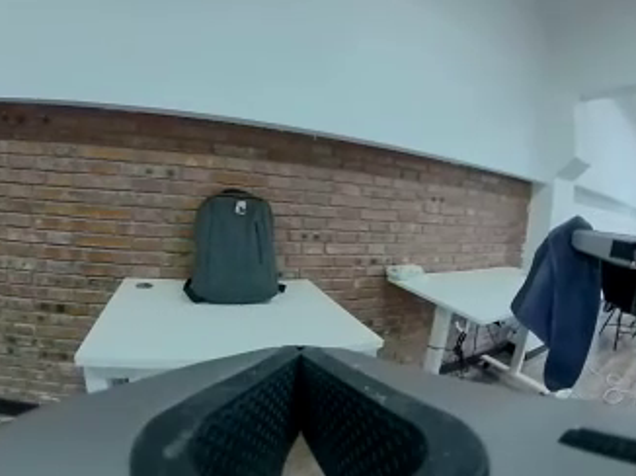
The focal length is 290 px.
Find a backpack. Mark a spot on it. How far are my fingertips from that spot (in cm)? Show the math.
Where the fingertips would meet: pixel (310, 342), depth ~ 11.0 cm
Backpack: pixel (233, 248), depth ~ 99.1 cm
Ahead = object depth - fingertip depth = 99.1 - 11.0 = 88.1 cm
Right of the fingertips ~ -20.4 cm
Down from the fingertips ~ 8.9 cm
Distance = sqrt(ahead**2 + right**2 + down**2) = sqrt(88.1**2 + (-20.4)**2 + 8.9**2) = 90.9 cm
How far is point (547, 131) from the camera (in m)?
1.731
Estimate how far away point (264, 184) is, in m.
1.260
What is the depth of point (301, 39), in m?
1.099
